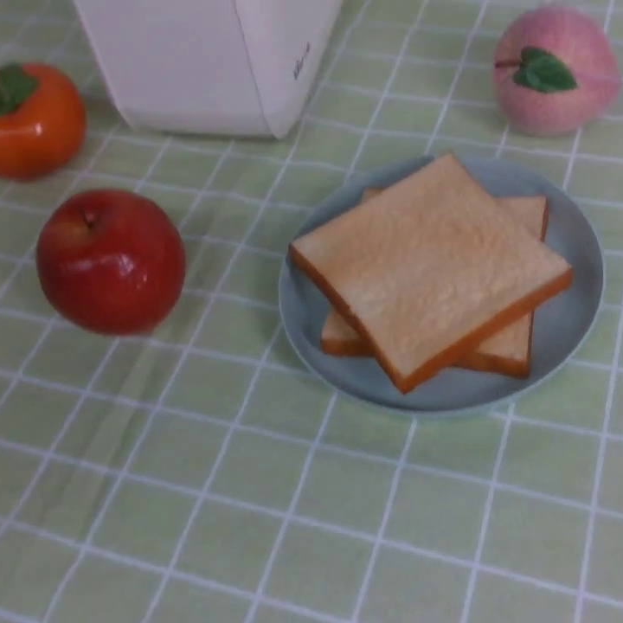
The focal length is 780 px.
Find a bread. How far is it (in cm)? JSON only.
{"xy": [427, 266], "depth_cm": 43.2}
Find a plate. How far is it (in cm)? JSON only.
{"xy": [459, 392], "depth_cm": 41.9}
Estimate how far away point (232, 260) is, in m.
0.501
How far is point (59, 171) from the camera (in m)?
0.574
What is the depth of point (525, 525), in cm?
37.3
